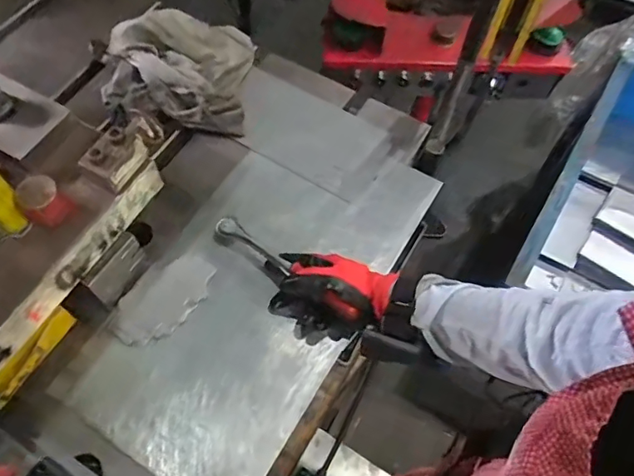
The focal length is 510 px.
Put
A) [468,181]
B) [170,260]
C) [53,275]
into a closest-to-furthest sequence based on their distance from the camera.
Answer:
1. [53,275]
2. [170,260]
3. [468,181]

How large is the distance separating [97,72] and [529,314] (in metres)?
0.713

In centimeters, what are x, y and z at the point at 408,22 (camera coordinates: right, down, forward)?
(21.0, -50.1, 120.8)

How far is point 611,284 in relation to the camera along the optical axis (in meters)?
1.390

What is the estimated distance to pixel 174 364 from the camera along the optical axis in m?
0.591

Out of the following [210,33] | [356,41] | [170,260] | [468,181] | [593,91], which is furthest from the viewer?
[468,181]

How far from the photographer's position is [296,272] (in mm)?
581

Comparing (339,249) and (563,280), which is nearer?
(339,249)

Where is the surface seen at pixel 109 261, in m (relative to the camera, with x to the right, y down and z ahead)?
(-0.233, 0.027, 0.568)

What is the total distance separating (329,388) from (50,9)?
3.424ft

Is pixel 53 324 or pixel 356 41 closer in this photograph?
pixel 53 324

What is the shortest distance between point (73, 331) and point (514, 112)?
4.066ft

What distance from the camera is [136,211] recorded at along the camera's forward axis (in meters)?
0.587

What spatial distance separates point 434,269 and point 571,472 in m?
1.804

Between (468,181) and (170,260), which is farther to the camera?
(468,181)

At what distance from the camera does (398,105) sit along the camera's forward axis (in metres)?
1.319

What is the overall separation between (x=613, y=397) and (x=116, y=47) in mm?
761

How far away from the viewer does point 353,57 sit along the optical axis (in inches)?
47.79

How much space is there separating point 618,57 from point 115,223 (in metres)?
1.376

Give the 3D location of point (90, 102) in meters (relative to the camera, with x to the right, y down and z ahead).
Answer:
(-0.380, -0.226, 0.851)

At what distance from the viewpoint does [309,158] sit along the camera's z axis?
74.8 centimetres

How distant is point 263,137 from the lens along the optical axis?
75.0cm

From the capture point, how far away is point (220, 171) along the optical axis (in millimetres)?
725
